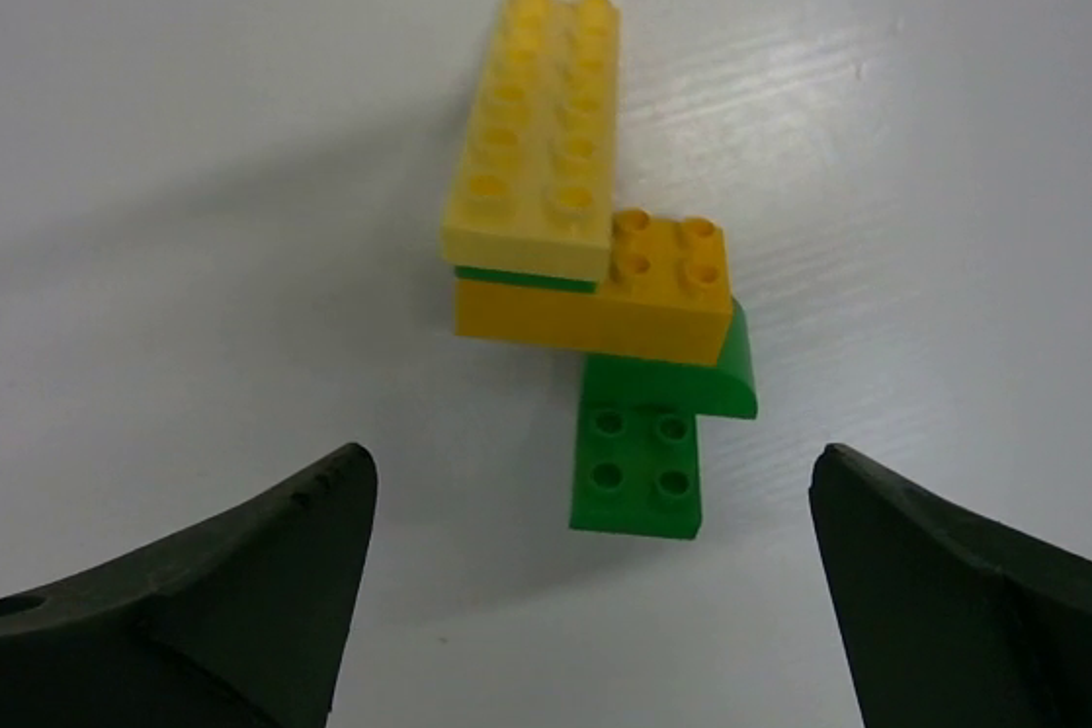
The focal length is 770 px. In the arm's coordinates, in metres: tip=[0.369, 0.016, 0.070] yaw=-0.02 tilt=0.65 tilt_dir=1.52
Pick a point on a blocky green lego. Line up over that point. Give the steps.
Blocky green lego: at (637, 461)
Where the gripper would land: (588, 396)
Error right in the picture ≈ 0.011 m
Error up in the picture ≈ -0.014 m
Picture right, in the arm's axes = (cos(yaw), sin(yaw)) = (cos(-0.02), sin(-0.02)) = (1.000, -0.020)
Picture up, in the arm's axes = (-sin(yaw), cos(yaw)) = (0.020, 1.000)
Move = error right × picture right + error up × picture up = 0.011 × (1.000, -0.020) + (-0.014) × (0.020, 1.000) = (0.011, -0.014) m
New position = tip + move = (0.369, 0.016) + (0.011, -0.014) = (0.380, 0.002) m
Distance to move = √(0.011² + (-0.014)²) = 0.018 m
Already lined up (within 0.02 m)? 0.018 < 0.02, so yes
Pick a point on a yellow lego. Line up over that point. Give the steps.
Yellow lego: at (528, 203)
Where the gripper would land: (588, 396)
Error right in the picture ≈ -0.012 m
Error up in the picture ≈ 0.049 m
Picture right, in the arm's axes = (cos(yaw), sin(yaw)) = (cos(-0.02), sin(-0.02)) = (1.000, -0.020)
Picture up, in the arm's axes = (-sin(yaw), cos(yaw)) = (0.020, 1.000)
Move = error right × picture right + error up × picture up = -0.012 × (1.000, -0.020) + 0.049 × (0.020, 1.000) = (-0.011, 0.049) m
New position = tip + move = (0.369, 0.016) + (-0.011, 0.049) = (0.358, 0.065) m
Distance to move = √((-0.011)² + 0.049²) = 0.050 m
Already lined up (within 0.02 m)? 0.050 ≥ 0.02, so no
